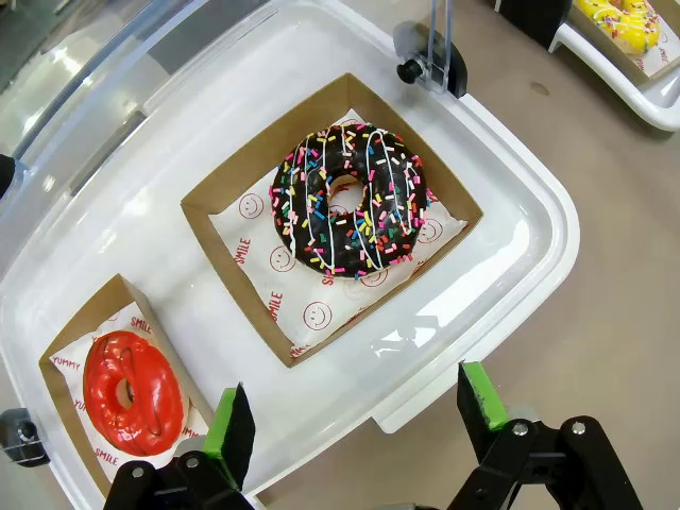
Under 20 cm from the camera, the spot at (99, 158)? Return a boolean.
False
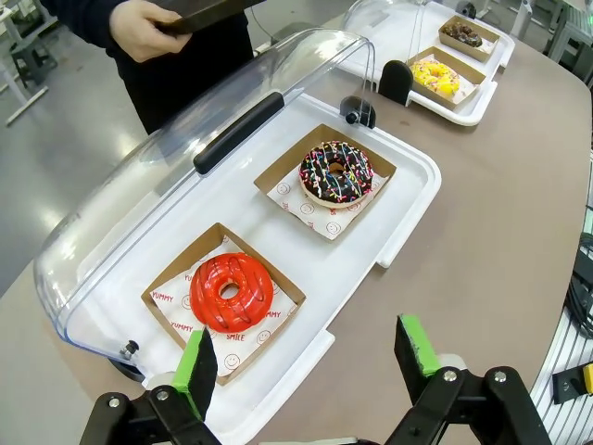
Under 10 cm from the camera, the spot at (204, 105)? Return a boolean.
False
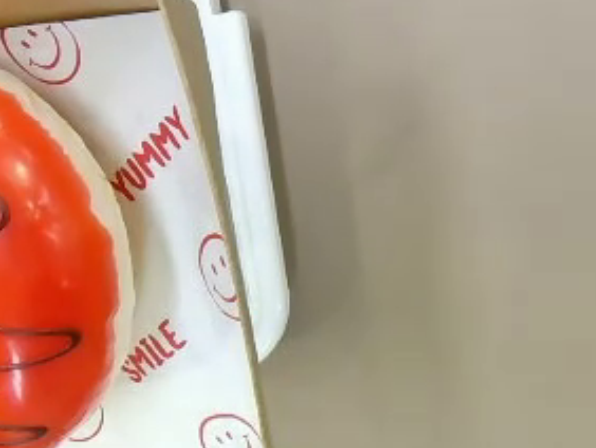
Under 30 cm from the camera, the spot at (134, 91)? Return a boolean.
True
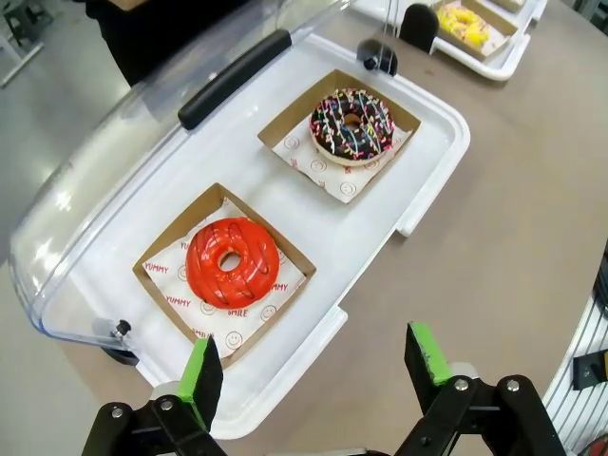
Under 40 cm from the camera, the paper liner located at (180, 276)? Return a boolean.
True
